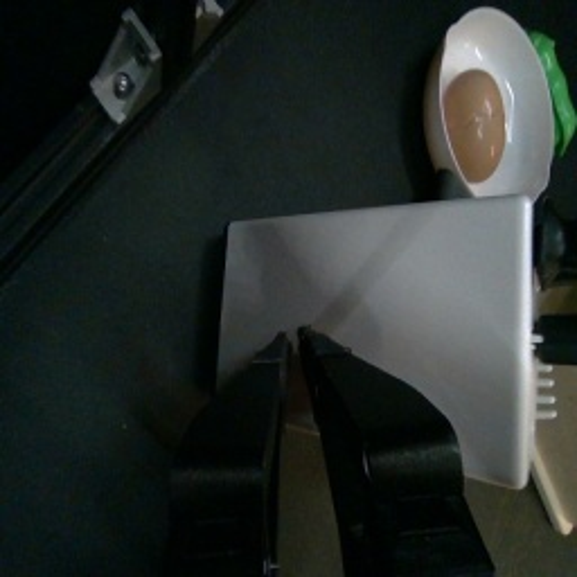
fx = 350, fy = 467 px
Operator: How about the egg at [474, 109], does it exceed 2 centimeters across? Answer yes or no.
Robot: Yes.
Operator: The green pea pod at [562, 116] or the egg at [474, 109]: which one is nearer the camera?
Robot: egg
